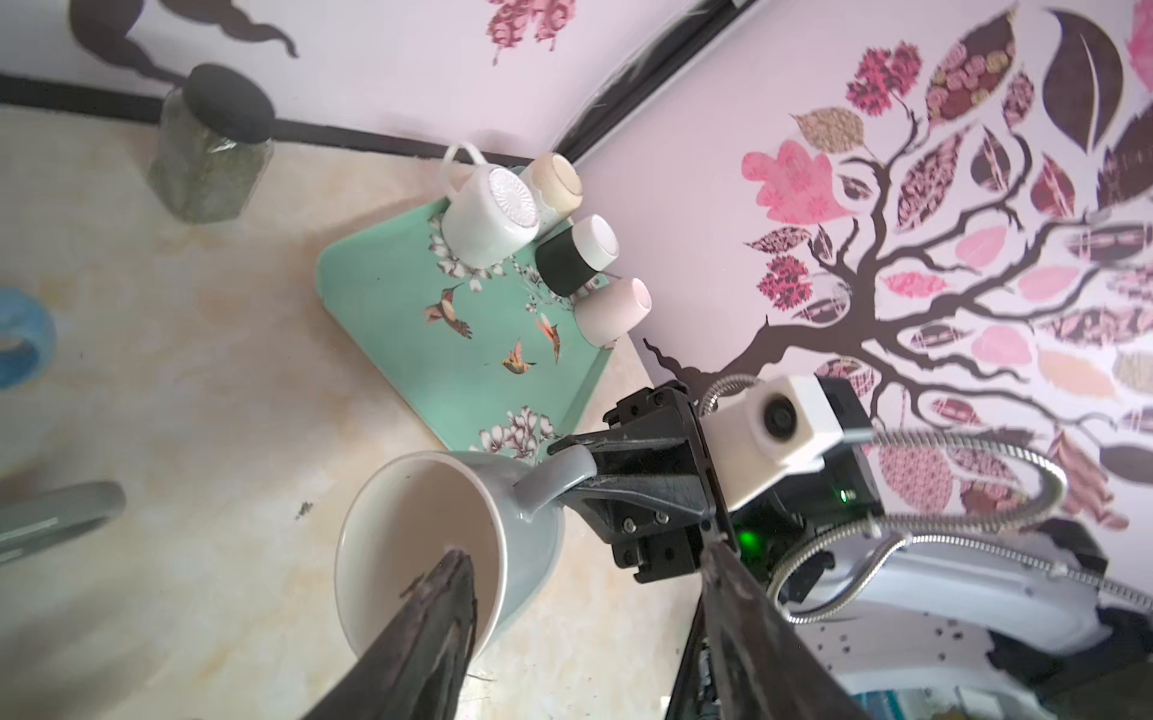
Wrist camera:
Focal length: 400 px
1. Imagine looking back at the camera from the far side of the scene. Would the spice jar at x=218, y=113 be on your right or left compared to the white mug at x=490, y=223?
right
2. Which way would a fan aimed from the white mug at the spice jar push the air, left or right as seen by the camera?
left
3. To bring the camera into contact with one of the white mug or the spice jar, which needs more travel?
the white mug
